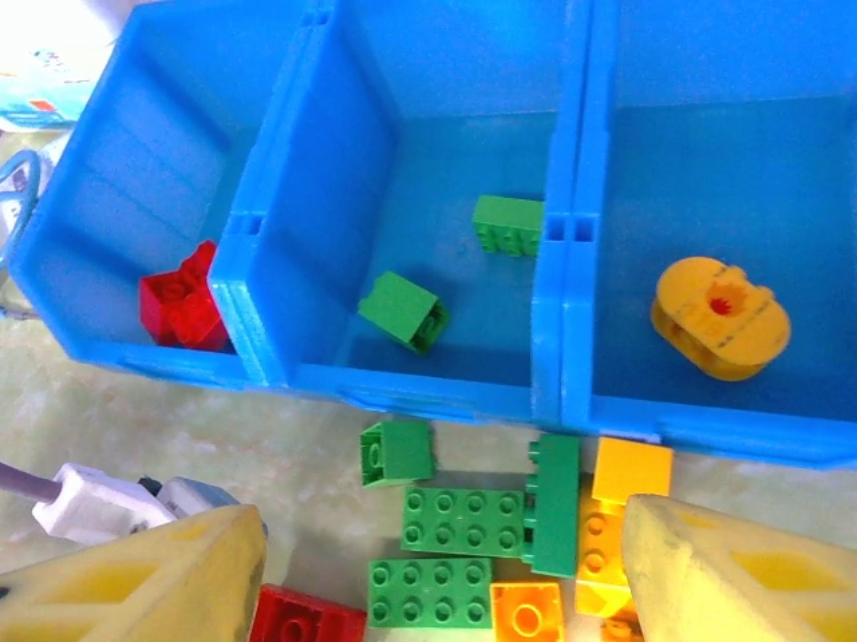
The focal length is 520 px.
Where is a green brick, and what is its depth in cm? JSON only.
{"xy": [415, 594], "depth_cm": 25.7}
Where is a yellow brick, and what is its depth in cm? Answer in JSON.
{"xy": [630, 467], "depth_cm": 23.7}
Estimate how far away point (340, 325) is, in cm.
32.6
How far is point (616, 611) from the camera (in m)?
0.239
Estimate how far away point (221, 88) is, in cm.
39.4
